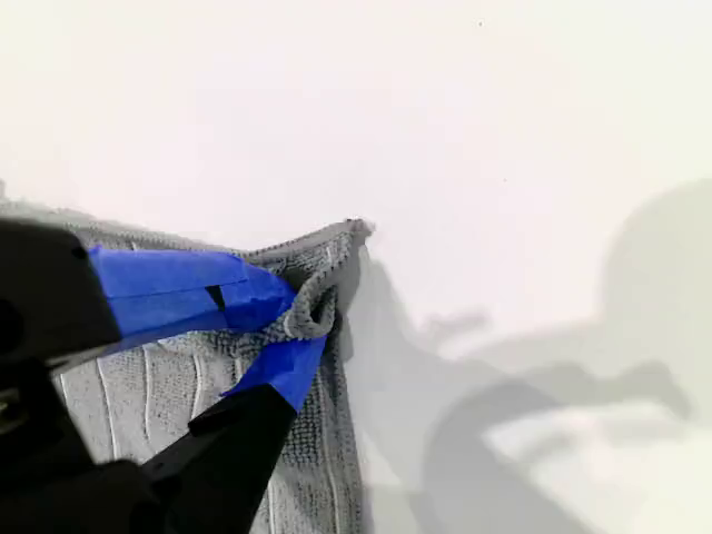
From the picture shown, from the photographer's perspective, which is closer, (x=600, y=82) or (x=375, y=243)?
(x=600, y=82)

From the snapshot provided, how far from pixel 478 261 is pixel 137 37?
0.12 metres

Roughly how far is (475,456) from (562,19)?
0.371 feet

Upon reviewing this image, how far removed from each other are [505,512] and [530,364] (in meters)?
0.05

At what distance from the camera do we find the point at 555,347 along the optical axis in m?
0.13

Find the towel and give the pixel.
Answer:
(124, 388)

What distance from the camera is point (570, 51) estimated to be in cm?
10.6

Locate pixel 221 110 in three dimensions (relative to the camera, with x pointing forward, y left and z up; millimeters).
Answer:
(143, 39, 44)

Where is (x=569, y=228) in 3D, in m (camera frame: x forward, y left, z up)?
(0.116, -0.048, 0.009)

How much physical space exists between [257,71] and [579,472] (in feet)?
0.45

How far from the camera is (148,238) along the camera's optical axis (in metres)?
0.17

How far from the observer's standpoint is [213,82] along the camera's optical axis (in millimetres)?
142

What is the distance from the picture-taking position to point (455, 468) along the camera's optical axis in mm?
148

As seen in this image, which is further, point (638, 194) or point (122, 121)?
point (122, 121)

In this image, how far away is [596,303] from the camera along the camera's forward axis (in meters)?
0.12

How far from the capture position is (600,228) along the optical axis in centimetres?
11.4

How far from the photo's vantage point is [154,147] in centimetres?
15.6
